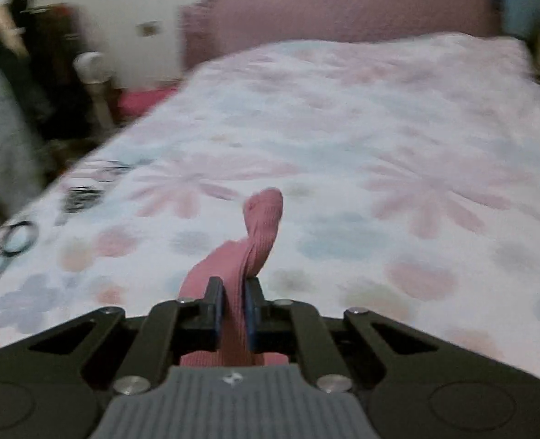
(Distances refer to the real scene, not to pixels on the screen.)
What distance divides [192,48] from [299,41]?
2.619 ft

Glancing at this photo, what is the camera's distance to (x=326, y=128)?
1024 millimetres

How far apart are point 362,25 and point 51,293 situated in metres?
1.684

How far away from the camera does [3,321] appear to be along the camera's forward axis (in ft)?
1.753

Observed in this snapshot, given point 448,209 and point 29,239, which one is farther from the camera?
point 29,239

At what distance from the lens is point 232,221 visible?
723 millimetres

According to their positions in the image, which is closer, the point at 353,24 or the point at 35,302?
the point at 35,302

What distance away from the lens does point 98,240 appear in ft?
2.417

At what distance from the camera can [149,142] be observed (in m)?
1.191

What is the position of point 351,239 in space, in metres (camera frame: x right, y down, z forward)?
(0.149, 0.038, 0.620)

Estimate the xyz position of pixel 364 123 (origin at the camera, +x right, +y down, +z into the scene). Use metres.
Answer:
(0.297, -0.293, 1.010)

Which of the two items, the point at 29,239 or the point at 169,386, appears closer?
the point at 169,386

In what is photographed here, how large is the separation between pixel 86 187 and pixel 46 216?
16.4cm

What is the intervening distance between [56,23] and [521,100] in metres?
2.883

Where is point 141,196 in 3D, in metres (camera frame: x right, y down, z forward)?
(-0.337, -0.060, 0.868)

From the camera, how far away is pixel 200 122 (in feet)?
4.170

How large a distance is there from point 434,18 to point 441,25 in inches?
1.95

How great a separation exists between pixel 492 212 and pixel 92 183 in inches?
43.29

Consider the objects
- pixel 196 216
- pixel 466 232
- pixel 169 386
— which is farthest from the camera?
pixel 196 216

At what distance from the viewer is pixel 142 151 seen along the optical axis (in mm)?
1137

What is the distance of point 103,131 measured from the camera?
2424 millimetres

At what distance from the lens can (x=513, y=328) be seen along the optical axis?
1.293ft

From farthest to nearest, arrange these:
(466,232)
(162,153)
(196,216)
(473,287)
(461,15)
(461,15) > (162,153) > (196,216) > (466,232) > (473,287)
